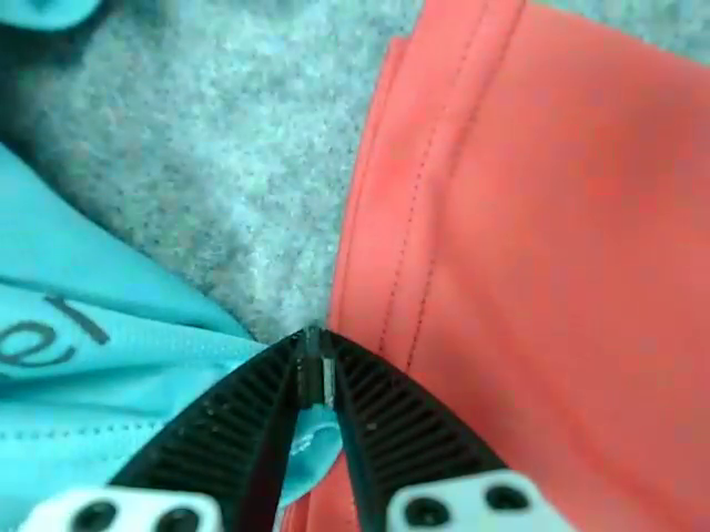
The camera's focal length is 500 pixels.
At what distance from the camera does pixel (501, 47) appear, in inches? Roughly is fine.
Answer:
Close to 4 inches.
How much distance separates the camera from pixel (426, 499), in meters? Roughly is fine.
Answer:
Roughly 0.07 meters.
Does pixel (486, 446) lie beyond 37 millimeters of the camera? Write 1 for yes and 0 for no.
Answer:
1
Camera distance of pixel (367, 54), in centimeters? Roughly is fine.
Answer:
That's 11 centimeters.
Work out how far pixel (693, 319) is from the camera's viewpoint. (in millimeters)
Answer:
Somewhere near 118 millimeters.
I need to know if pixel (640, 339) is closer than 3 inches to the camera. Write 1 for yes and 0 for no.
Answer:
0
